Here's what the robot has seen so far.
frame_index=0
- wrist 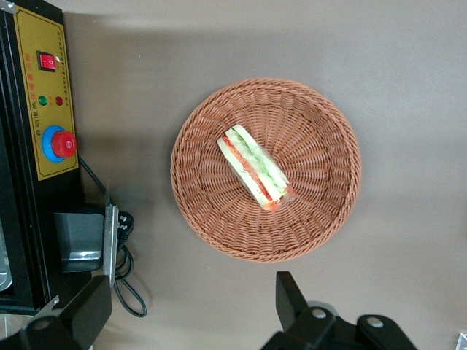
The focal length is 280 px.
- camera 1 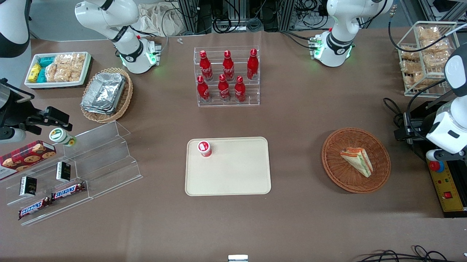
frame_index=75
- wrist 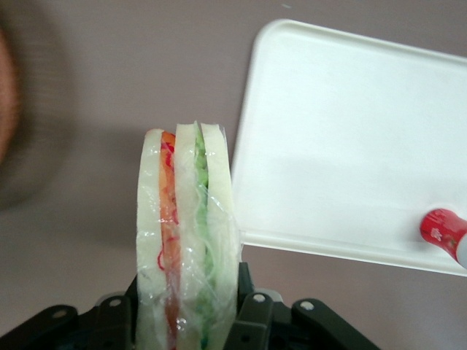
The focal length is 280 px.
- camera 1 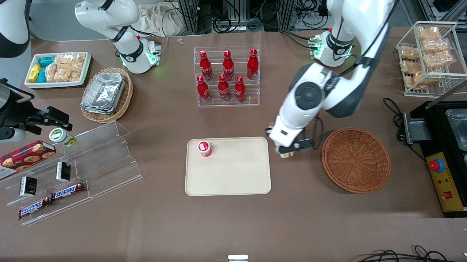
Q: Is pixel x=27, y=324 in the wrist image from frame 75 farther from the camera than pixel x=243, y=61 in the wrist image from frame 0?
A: No
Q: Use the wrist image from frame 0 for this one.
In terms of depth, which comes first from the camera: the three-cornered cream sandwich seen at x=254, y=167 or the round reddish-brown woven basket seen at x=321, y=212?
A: The three-cornered cream sandwich
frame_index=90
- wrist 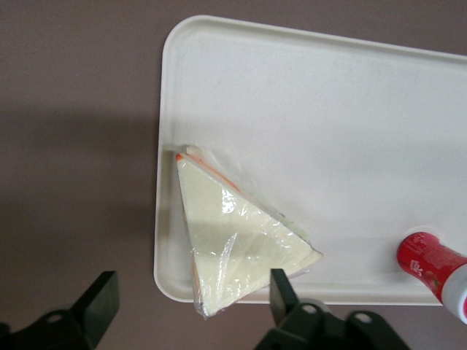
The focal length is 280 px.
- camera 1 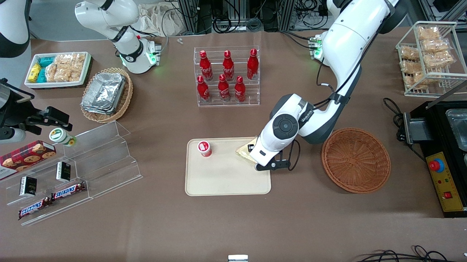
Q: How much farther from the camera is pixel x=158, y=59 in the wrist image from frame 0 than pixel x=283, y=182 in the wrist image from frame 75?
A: 10.3 cm
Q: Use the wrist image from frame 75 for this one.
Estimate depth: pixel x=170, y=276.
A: 11.8 cm
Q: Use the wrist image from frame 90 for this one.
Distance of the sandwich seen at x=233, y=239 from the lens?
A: 23.7 cm
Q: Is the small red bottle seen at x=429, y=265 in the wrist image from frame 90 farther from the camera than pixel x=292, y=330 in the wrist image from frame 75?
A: Yes
